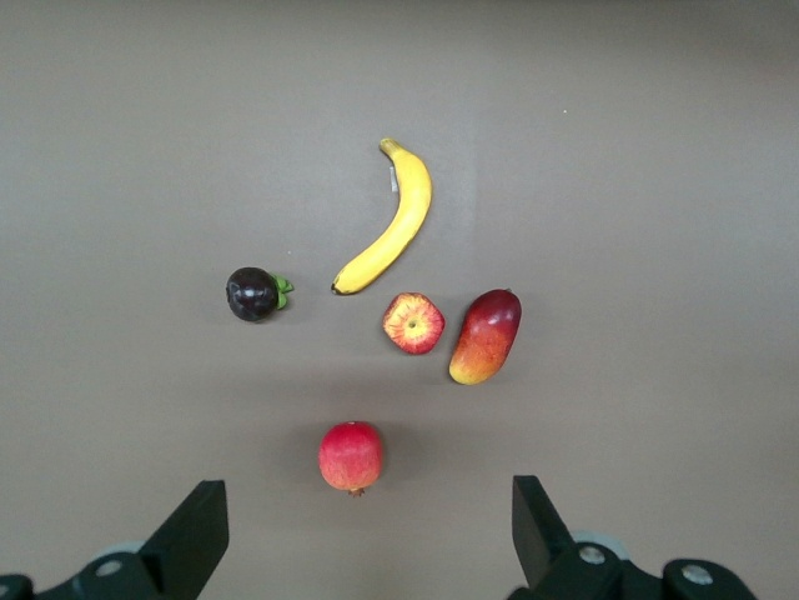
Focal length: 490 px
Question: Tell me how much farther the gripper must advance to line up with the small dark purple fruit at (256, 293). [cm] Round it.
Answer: 38 centimeters

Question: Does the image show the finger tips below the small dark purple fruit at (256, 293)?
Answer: yes

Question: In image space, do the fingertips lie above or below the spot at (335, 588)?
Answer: above

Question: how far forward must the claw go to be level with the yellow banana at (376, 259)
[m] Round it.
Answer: 0.40 meters

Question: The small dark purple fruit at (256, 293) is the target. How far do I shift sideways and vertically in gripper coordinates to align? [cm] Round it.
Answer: 16 centimeters to the left and 4 centimeters up

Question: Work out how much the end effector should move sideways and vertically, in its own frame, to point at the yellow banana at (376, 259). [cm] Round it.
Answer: 2 centimeters to the left and 8 centimeters up

